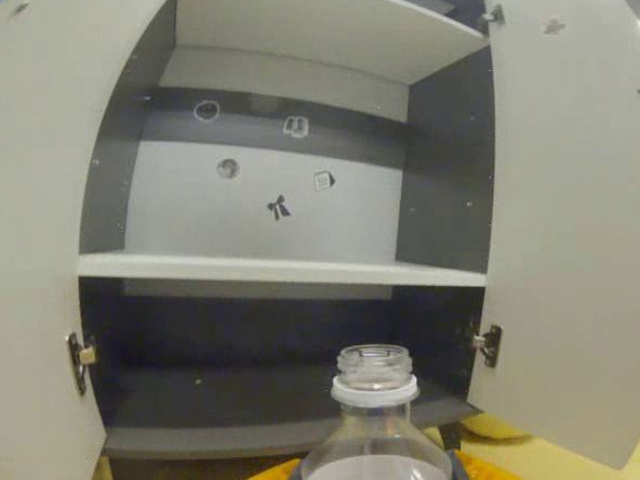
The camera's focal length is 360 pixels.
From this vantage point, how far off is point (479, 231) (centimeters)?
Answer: Approximately 47.1 cm
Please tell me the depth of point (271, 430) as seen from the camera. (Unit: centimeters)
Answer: Approximately 34.9 cm
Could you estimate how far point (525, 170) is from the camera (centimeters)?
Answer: Approximately 39.3 cm
